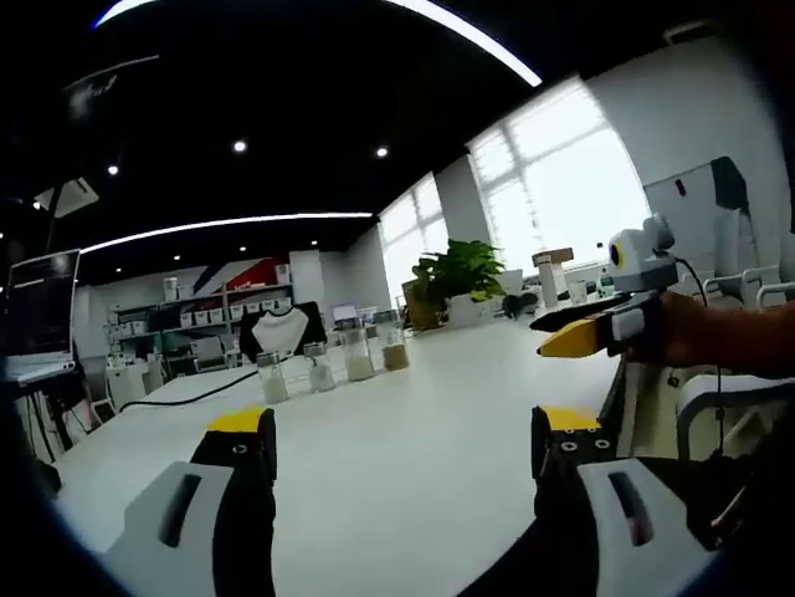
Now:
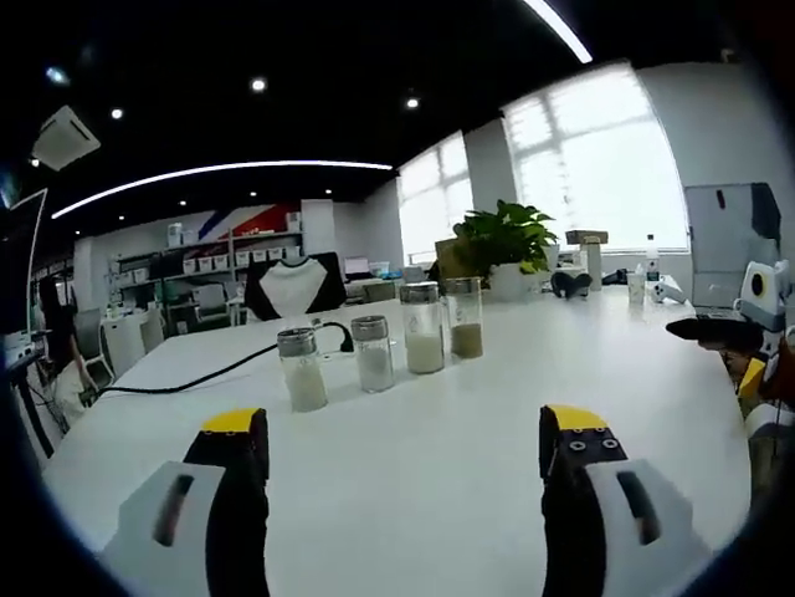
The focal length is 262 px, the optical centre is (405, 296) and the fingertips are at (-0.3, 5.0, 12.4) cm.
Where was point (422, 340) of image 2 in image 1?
[357, 358]
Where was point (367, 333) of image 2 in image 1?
[313, 350]
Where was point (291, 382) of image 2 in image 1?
[265, 387]
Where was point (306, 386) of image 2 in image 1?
[274, 389]
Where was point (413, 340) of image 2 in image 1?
[350, 358]
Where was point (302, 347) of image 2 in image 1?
[271, 361]
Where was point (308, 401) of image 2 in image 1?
[276, 397]
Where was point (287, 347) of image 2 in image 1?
[262, 361]
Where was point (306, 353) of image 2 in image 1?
[275, 364]
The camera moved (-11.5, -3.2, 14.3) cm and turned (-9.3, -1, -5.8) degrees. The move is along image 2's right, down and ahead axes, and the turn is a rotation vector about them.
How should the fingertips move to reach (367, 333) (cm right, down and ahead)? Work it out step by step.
Match in image 1: (313, 350)
Lens distortion: too large to triangulate
Depth by eye ≈ 29.7 cm
Right of the camera ≈ -4.5 cm
Down from the camera ≈ 4.3 cm
From the fingertips = (right, down, depth) − fingertips = (-4.5, 4.3, 29.7) − (-0.3, 5.0, 12.4) = (-4.2, -0.7, 17.3) cm
Would the fingertips close on that exact spot? no
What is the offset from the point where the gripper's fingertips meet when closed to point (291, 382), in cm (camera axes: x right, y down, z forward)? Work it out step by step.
Match in image 1: (265, 387)
Lens distortion: too large to triangulate
Depth by eye ≈ 25.5 cm
Right of the camera ≈ -12.5 cm
Down from the camera ≈ 9.3 cm
From the fingertips = (right, down, depth) − fingertips = (-12.5, 9.3, 25.5) − (-0.3, 5.0, 12.4) = (-12.2, 4.3, 13.1) cm
Would the fingertips close on that exact spot? no
